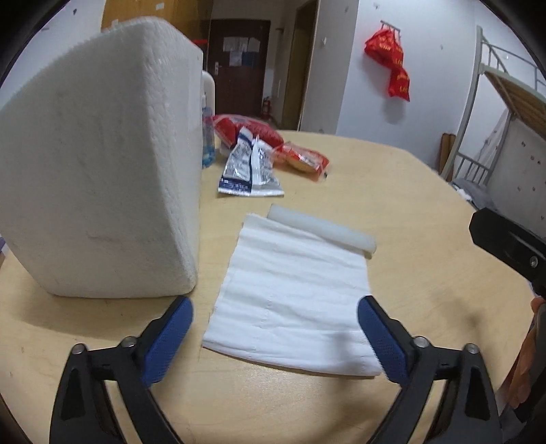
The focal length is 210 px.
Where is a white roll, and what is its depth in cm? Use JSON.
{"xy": [324, 229], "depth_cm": 19.3}
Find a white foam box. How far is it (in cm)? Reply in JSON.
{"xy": [102, 164], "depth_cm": 6.0}
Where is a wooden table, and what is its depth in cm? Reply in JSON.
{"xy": [409, 204], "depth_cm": 27.2}
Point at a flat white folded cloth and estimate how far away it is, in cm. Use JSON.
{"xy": [293, 293], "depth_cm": 14.8}
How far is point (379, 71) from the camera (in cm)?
108.5
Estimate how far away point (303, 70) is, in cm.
211.7
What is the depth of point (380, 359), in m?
0.077
